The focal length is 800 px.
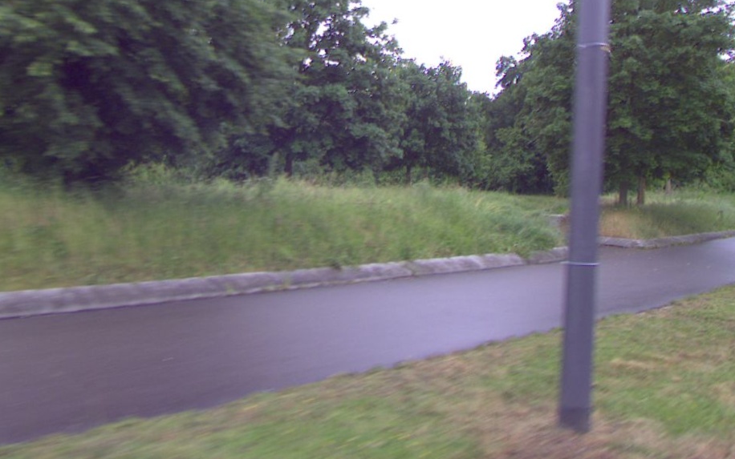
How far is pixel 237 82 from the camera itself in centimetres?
1107

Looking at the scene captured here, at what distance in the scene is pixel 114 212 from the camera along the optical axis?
9989 mm

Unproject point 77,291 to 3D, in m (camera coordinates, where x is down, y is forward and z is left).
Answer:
(0.66, 8.23, 3.12)

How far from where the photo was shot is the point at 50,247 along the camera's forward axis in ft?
28.6

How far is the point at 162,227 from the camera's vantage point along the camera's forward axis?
10131 millimetres

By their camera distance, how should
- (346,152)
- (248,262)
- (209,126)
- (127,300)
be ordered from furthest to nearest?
1. (346,152)
2. (209,126)
3. (248,262)
4. (127,300)

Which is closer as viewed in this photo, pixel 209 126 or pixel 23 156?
pixel 23 156

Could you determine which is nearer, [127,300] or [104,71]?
[127,300]

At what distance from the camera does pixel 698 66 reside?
27.5m

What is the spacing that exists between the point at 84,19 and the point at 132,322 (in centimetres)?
382

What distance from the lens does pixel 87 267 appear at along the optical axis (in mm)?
8707

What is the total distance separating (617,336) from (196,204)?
667 centimetres

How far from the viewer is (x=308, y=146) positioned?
88.9 ft

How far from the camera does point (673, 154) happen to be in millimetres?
27020

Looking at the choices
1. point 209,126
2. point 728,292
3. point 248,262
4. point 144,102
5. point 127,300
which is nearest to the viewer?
point 127,300

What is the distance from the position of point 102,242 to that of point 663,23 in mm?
21652

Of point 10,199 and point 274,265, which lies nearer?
point 10,199

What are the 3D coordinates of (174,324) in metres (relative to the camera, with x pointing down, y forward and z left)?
(0.89, 7.57, 1.87)

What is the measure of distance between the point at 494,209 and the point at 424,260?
4.06 meters

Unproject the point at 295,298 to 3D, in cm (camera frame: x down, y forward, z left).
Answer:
(81, 979, 90)

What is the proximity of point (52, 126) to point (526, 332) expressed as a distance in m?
6.15

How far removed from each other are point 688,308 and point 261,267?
5.28m

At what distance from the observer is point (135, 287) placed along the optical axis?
8.82 metres
